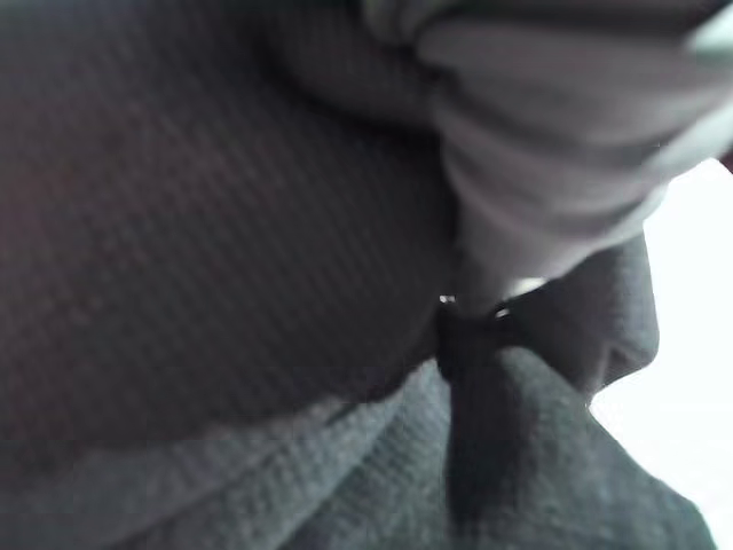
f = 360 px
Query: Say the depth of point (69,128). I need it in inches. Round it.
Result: About 2 inches
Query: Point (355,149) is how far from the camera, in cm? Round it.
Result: About 7 centimetres
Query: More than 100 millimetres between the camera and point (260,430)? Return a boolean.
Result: False
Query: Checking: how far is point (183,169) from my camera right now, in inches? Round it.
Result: About 2 inches
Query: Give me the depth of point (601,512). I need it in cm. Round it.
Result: About 6 centimetres
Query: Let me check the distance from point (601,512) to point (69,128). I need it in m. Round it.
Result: About 0.11 metres
